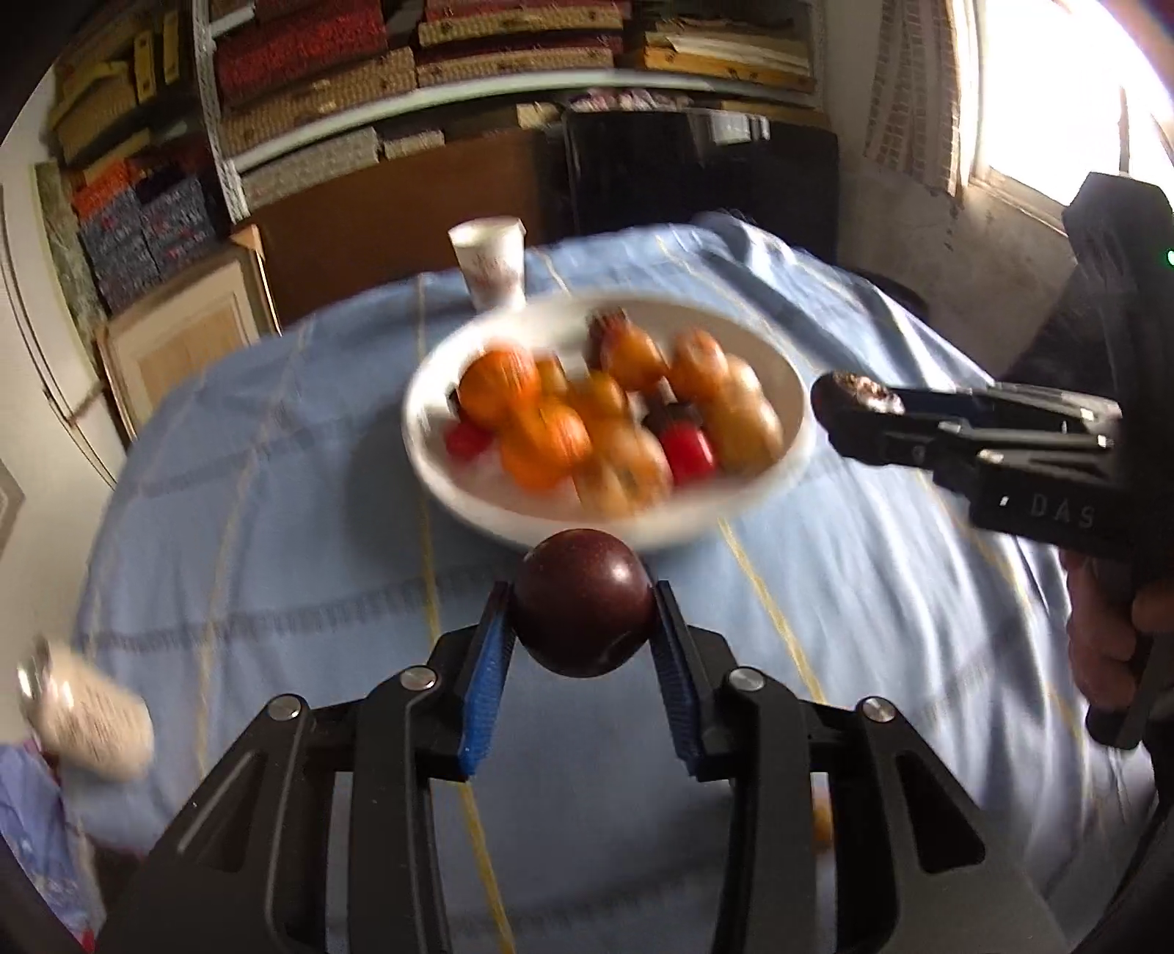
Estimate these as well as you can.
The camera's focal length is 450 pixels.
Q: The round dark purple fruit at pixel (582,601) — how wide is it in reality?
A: Around 1.4 inches across.
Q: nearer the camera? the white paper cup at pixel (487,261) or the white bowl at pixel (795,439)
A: Pretty sure it's the white bowl.
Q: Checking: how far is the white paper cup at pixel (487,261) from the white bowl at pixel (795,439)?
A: roughly 12.5 inches
